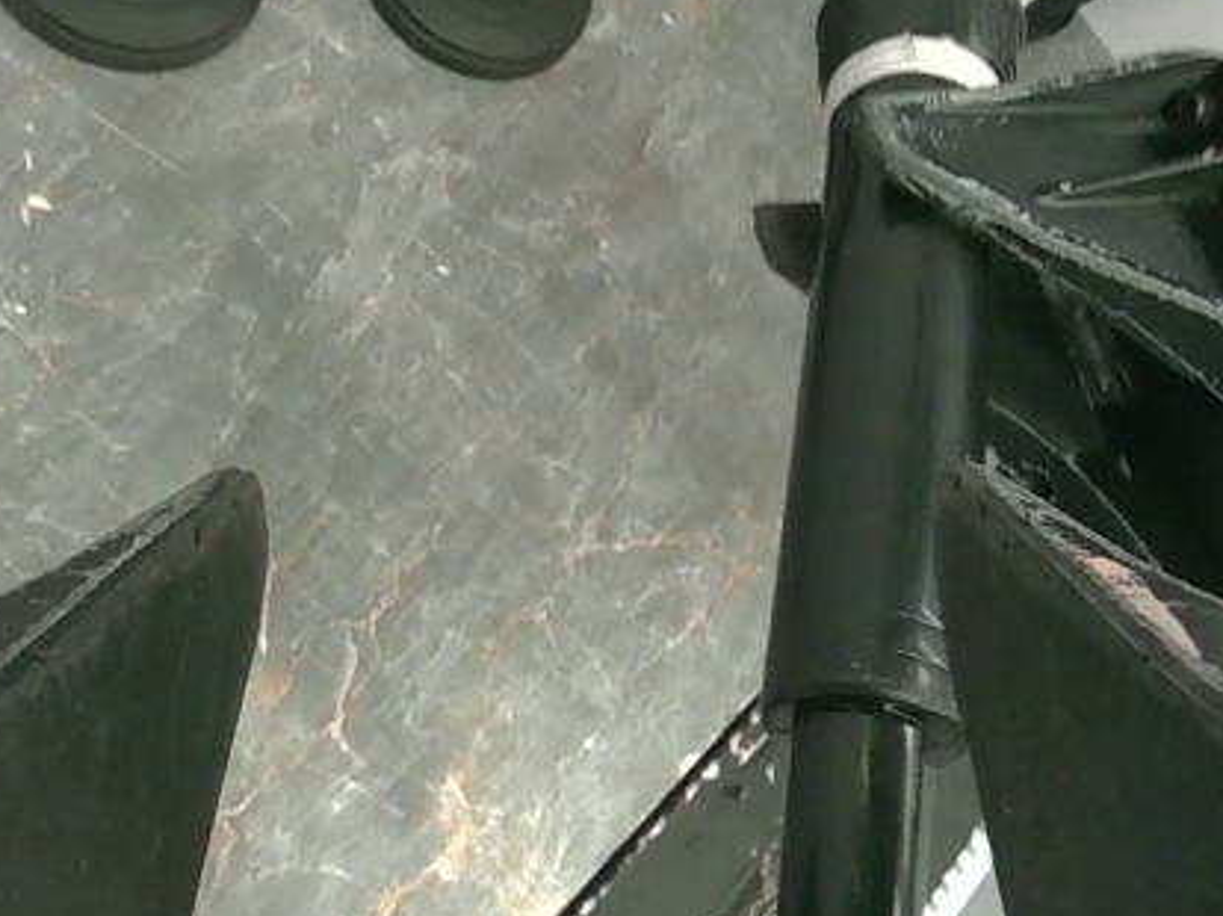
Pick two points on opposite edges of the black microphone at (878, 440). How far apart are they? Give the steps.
True size: about 3.0 cm
Endpoints: (797, 434), (980, 449)
Apparent size = sqrt((980 - 797)^2 + (449 - 434)^2) = 184 px
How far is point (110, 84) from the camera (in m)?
0.500
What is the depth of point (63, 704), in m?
0.093
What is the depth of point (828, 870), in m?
0.174
